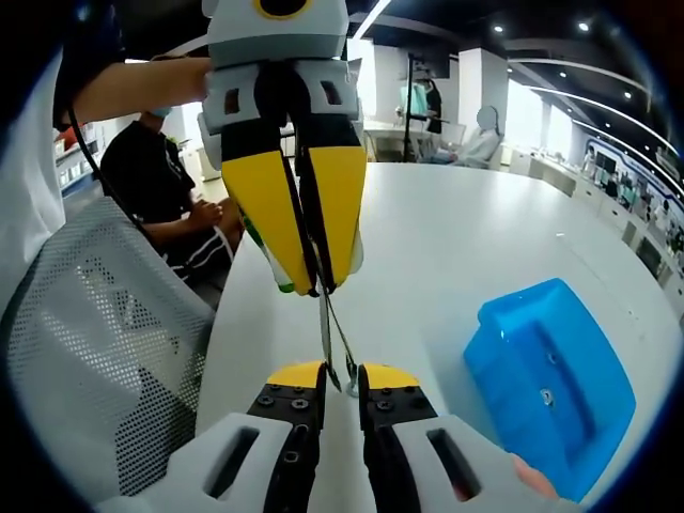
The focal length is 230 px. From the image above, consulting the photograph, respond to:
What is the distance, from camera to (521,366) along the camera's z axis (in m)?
0.088

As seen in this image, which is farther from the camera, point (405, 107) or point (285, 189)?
point (405, 107)

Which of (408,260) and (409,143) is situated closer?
(408,260)

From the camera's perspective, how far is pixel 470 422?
0.352ft

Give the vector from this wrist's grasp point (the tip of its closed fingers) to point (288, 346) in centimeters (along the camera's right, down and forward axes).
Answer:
(-4.9, 0.6, 4.2)

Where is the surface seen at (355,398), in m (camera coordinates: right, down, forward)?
(0.007, 0.093, 0.133)

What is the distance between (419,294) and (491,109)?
7.146 ft

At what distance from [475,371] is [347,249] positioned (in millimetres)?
144

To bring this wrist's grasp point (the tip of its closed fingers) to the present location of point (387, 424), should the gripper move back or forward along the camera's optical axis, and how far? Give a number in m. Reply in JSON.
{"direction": "back", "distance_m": 0.069}

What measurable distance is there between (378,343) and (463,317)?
0.277 feet

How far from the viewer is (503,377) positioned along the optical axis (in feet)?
0.333

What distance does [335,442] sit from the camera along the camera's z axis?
0.352ft

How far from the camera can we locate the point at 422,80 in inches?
53.34

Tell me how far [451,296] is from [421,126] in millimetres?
2261

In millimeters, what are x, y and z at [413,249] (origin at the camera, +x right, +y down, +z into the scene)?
(84, -15, 269)

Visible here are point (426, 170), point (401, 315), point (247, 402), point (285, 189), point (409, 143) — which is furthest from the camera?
point (409, 143)

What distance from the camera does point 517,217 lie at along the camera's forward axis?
0.355 metres

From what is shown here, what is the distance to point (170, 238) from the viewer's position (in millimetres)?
571

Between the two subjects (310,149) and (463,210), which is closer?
(310,149)

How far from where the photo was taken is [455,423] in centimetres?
4.9

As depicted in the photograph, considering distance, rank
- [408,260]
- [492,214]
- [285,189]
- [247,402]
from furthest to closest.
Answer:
[492,214] → [408,260] → [247,402] → [285,189]

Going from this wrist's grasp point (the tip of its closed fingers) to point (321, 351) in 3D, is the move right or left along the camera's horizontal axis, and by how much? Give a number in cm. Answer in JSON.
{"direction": "left", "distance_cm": 2.2}

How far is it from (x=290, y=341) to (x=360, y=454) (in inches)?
4.09

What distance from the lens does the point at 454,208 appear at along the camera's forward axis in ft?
1.205

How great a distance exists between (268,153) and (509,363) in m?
0.160

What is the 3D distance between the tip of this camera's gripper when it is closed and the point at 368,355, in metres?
0.039

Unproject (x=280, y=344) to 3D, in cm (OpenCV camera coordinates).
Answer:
(-5.1, 6.7, 16.8)
